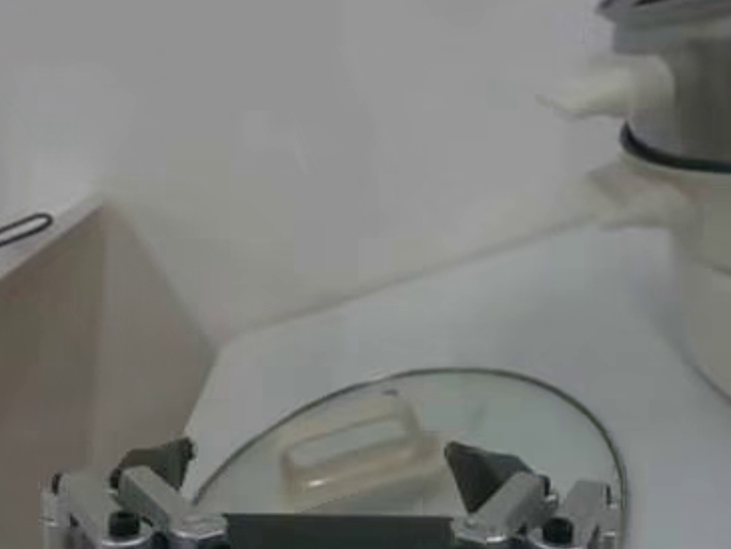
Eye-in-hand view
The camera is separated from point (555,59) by 62.1 cm.
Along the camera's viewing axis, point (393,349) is 57.3 cm out.
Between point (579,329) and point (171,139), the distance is 42.5 cm.
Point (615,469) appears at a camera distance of 36.3 cm.
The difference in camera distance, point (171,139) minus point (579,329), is 15.4 cm.
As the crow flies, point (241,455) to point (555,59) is 44.4 cm.
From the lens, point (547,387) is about 44.6 cm away.
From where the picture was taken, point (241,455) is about 49.4 cm away.
